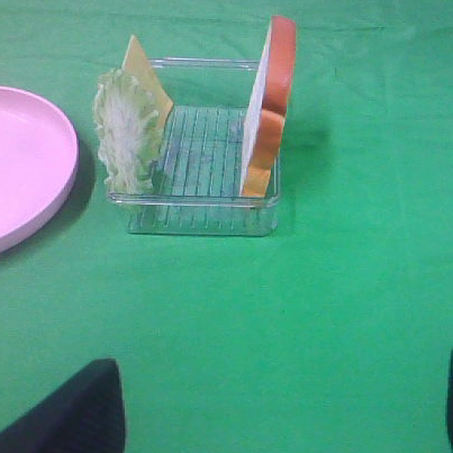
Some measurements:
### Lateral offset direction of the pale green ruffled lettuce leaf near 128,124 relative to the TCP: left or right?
left

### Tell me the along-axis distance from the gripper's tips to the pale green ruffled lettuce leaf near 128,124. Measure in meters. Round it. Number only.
0.36

